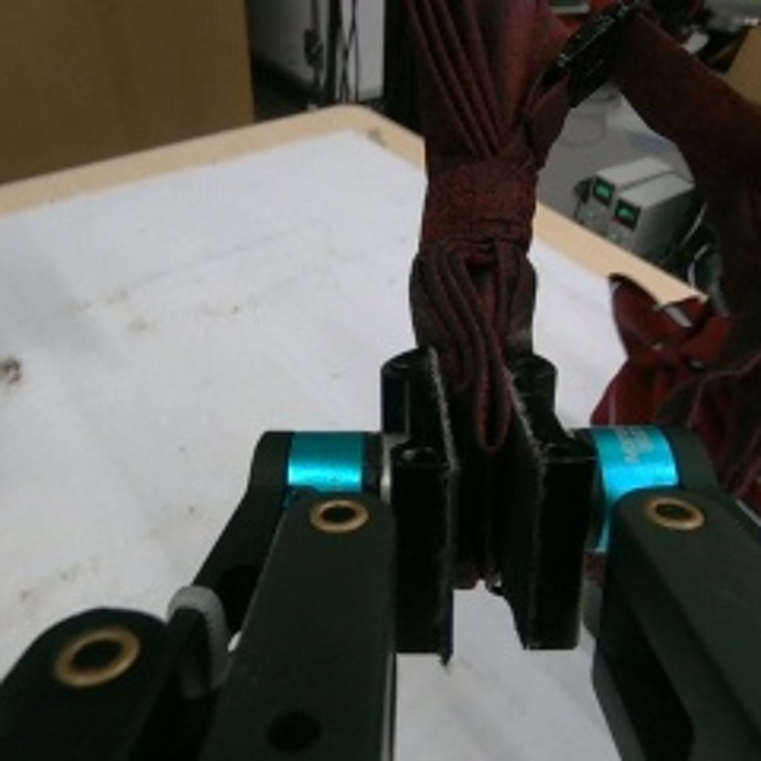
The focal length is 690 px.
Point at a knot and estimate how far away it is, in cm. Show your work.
Pixel: (480, 195)
Opposite edges: (426, 203), (534, 206)
Size in pixels = √((534 − 426)² + (206 − 203)²) = 108 px
Physical size ≈ 1.5 cm
Depth = focal length × physical size ÷ size in pixels = 690 × 1.5 ÷ 108 = 9.6 cm
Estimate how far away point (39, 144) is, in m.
1.69
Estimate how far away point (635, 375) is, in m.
0.28
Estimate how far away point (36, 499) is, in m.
0.30
